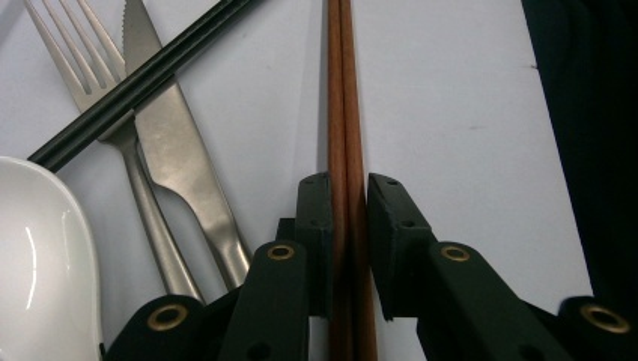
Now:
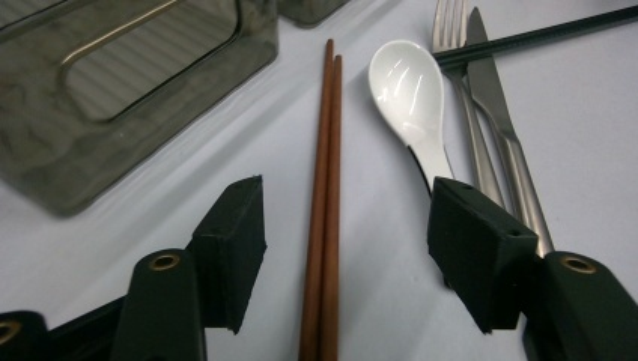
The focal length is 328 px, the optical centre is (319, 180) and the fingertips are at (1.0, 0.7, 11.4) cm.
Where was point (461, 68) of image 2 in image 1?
[128, 126]
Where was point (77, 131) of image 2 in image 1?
out of view
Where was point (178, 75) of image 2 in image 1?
out of view
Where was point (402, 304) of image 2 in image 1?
out of view
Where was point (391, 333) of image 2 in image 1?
out of view
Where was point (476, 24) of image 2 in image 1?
[137, 18]
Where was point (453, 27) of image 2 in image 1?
[93, 50]
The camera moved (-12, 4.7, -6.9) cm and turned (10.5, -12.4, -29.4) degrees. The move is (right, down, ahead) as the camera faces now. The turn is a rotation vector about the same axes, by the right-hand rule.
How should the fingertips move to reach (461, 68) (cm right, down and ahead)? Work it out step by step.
In image 1: (128, 126)
Lens distortion: small
Corrected for the turn = (128, 126) rotated by (-10.5, 12.4, 29.4) degrees = (245, 126)
Parallax in x = 245 - 461 = -216 px
Pixels from centre = 245 - 319 = -74 px
Depth = (focal length * move right - pixels from centre * move ahead) / parallax = (328 * (-12) - (-74) * (-6.9)) / (-216) = (-3936 - 510.6) / (-216) = -4446.6 / (-216) = 20.6 cm
Right of the camera = (x - centre x) * depth / focal length = (461 - 319) * 20.6 / 328 = 8.9 cm
Down from the camera = (y - centre y) * depth / focal length = (68 - 180) * 20.6 / 328 = -7.0 cm
From the fingertips = (right, down, depth) - fingertips = (8.9, -7.0, 20.6) - (1.0, 0.7, 11.4) = (7.9, -7.7, 9.2) cm
Would the fingertips close on that exact spot? no
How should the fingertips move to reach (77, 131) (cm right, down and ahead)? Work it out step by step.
In image 1: out of view, so can't triangulate
Depth by eye ~ 12.2 cm
Right of the camera = (x - centre x) * depth / focal length = (77 - 319) * 12.2 / 328 = -9.0 cm
Down from the camera = (y - centre y) * depth / focal length = (131 - 180) * 12.2 / 328 = -1.8 cm
From the fingertips = (right, down, depth) - fingertips = (-9.0, -1.8, 12.2) - (1.0, 0.7, 11.4) = (-10.0, -2.5, 0.8) cm
Would the fingertips close on that exact spot? no
